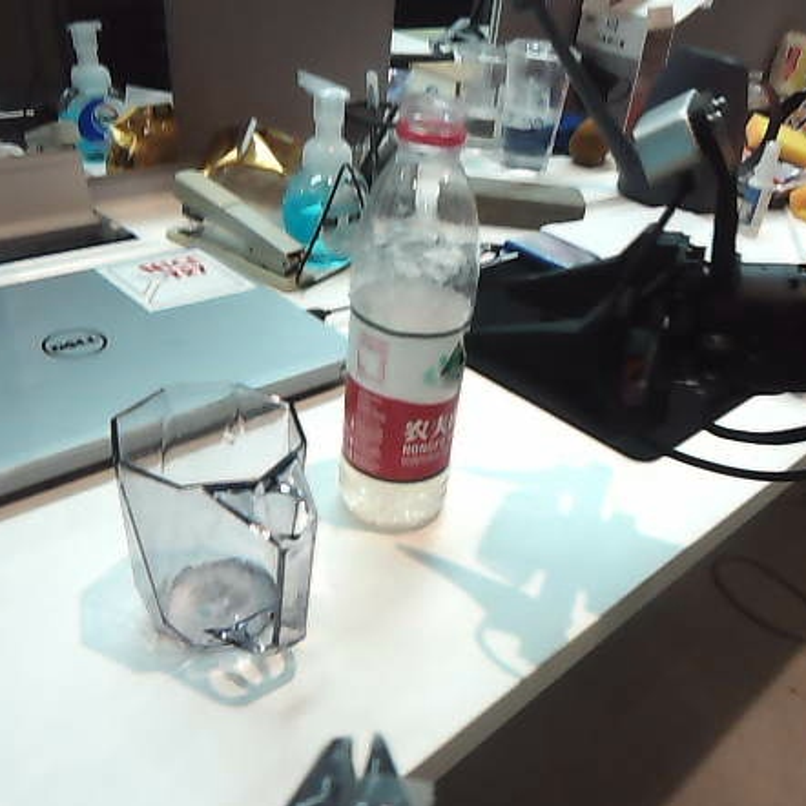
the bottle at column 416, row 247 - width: 5.6 centimeters
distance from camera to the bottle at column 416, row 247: 37.3 centimeters
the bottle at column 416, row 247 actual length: 22.2 centimeters
